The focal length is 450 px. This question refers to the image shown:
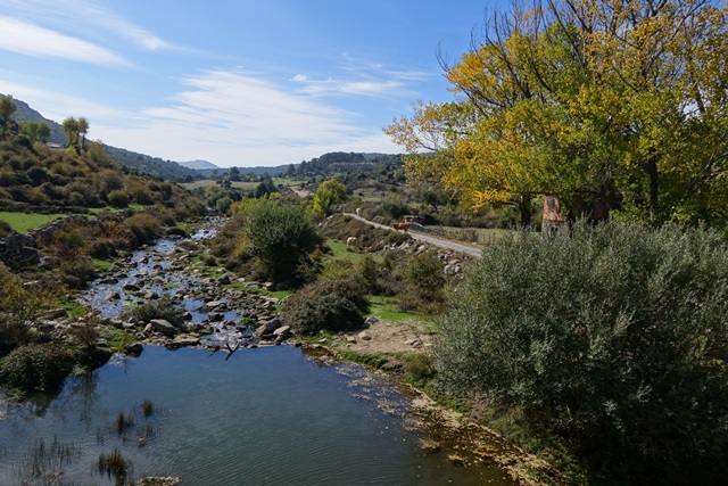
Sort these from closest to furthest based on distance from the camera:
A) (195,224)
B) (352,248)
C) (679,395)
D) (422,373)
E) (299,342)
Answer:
(679,395) → (422,373) → (299,342) → (352,248) → (195,224)

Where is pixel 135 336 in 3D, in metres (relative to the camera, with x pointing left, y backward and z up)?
(10.49, -20.61, -4.29)

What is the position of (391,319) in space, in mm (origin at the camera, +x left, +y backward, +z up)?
(-1411, -22672, -3858)

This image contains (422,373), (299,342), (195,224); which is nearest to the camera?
(422,373)

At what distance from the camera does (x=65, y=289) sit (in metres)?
25.3

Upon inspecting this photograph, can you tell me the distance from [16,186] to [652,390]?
216 ft

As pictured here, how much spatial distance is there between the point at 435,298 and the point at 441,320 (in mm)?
11795

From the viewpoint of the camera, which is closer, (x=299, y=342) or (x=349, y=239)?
(x=299, y=342)

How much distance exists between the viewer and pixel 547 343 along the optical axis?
10.1 m

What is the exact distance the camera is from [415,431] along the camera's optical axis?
13125mm

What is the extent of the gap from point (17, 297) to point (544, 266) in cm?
1884

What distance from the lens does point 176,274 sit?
1367 inches

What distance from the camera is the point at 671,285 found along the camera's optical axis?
10461 mm

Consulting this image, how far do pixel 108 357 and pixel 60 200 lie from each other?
47.0 metres

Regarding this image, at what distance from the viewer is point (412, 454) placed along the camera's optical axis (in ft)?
39.3

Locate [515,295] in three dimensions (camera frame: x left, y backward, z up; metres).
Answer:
(-3.82, -11.27, -1.32)

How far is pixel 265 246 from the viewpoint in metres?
31.5

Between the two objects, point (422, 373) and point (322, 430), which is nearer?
point (322, 430)

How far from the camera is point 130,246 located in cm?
4494

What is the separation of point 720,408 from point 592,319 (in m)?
2.95

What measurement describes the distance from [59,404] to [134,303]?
10.4 m

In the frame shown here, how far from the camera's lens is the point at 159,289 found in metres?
29.7

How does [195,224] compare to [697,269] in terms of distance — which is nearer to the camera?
[697,269]
